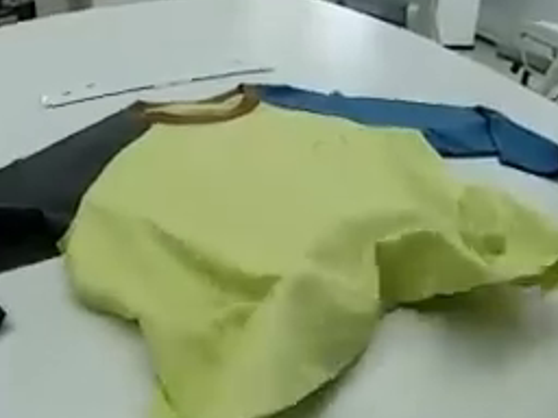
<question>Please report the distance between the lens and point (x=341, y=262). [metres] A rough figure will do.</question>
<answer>0.25</answer>
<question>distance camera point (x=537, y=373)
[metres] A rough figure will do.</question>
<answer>0.23</answer>
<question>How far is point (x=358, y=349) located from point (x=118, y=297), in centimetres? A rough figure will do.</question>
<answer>13</answer>
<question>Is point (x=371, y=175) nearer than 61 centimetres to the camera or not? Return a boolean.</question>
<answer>true</answer>
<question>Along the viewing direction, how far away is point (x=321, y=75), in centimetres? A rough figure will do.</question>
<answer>58</answer>
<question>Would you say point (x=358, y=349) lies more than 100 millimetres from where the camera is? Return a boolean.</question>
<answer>true</answer>
